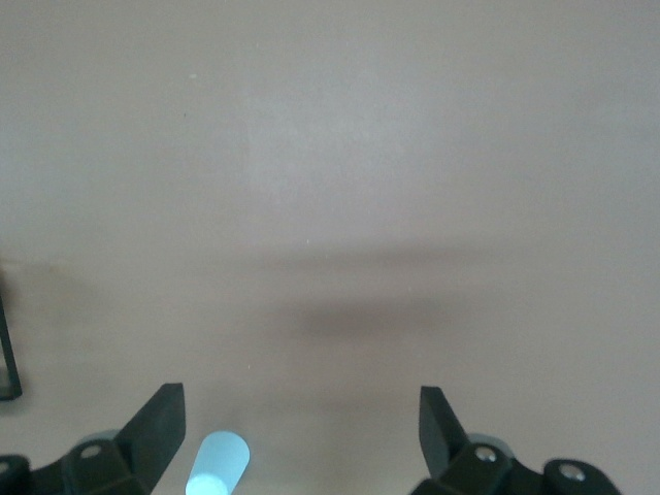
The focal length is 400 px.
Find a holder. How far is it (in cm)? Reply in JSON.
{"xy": [8, 361], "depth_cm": 57.9}
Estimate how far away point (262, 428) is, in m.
0.593
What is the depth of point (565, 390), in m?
0.571
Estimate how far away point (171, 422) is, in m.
0.139
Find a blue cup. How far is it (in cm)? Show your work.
Pixel: (218, 467)
Edge pixels: (195, 458), (242, 474)
Size in the image = sqrt((242 - 195)^2 + (474 - 458)^2) = 50 px
Actual size ≈ 7.1 cm
Distance = focal length * actual size / size in the image = 400 * 7.1 / 50 = 56.8 cm
